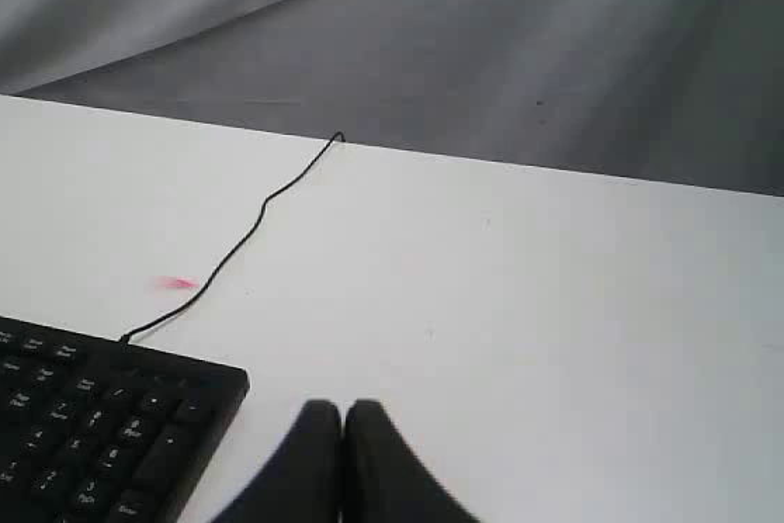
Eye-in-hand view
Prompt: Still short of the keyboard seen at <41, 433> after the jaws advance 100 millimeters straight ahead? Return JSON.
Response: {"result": true}

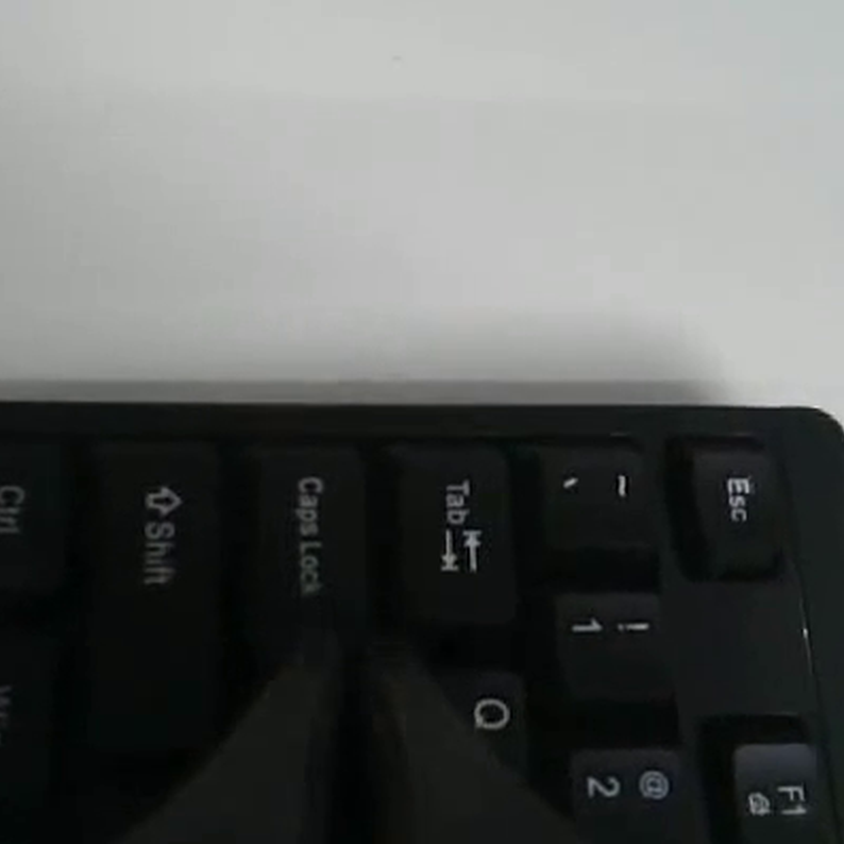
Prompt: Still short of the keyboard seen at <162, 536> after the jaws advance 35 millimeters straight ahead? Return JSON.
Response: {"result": false}

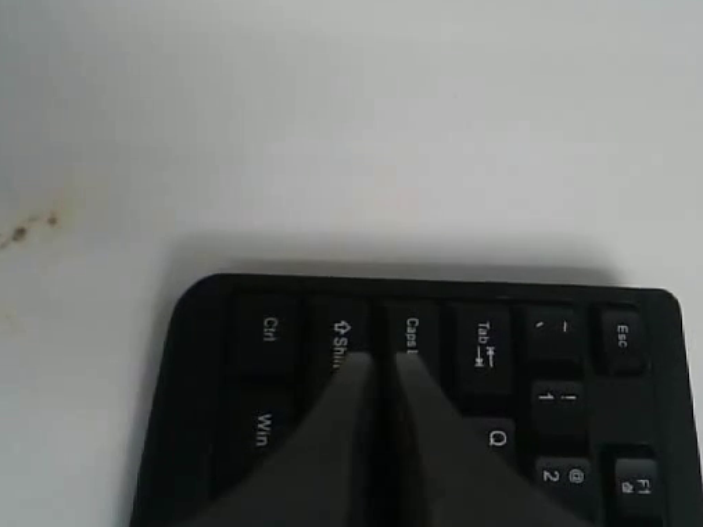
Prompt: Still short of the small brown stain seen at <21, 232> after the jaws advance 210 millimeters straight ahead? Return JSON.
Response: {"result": false}

